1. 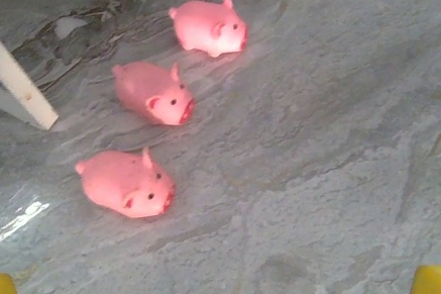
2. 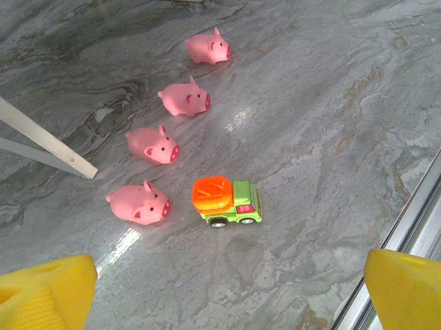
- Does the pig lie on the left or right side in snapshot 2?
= left
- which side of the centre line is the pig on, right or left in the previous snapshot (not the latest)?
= left
